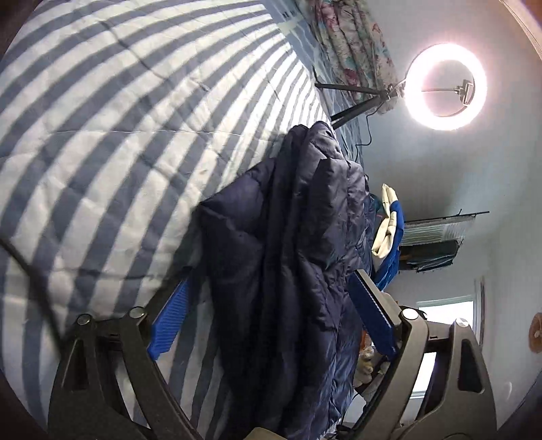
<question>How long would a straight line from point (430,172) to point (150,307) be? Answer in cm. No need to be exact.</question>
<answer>Around 229 centimeters.</answer>
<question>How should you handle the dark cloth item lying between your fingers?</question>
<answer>Pinch a fold of the fabric gently and lift it slowly so it doesn't snag or drag the sheet beneath it.</answer>
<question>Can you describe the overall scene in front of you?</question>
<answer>You are looking at an indoor room through a wide, distorted view, with a surface covered in striped fabric filling much of the left side. A dark piece of cloth lies on it near your gripper's fingers. In the background there are pale walls, a lit lamp and some other fabrics.</answer>
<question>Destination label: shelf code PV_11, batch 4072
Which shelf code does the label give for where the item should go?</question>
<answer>The label gives the shelf code PV_11.</answer>
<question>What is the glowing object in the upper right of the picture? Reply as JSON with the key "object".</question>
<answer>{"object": "ring light"}</answer>
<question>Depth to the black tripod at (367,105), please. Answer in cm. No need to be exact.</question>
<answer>Depth: 43 centimeters.</answer>
